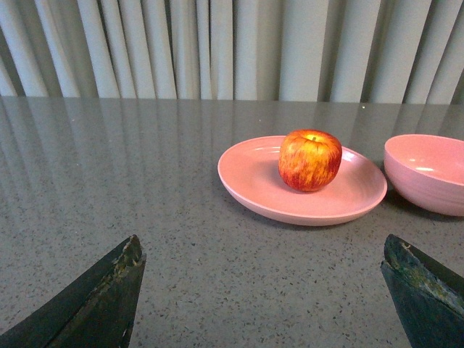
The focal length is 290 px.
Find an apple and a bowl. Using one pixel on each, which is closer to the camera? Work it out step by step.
Apple: at (309, 156), depth ≈ 29.9 cm
Bowl: at (424, 164), depth ≈ 37.3 cm
Compare the depths: 29.9 < 37.3
Closer: apple
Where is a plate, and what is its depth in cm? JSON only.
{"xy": [247, 167], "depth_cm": 38.1}
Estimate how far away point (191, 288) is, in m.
0.225
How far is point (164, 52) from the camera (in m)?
0.656
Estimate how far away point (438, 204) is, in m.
0.281
